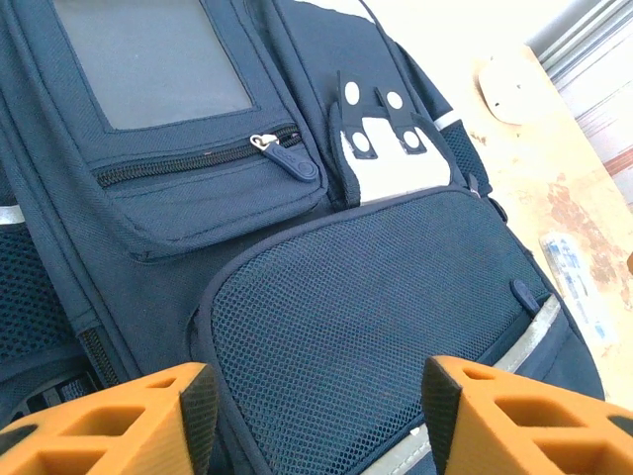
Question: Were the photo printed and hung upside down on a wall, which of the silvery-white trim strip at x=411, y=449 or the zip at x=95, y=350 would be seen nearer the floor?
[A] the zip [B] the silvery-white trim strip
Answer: [A] the zip

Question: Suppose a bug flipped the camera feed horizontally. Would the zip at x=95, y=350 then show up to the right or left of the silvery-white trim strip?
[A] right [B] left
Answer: [A] right

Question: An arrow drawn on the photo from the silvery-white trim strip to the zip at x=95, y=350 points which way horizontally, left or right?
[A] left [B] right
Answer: [A] left

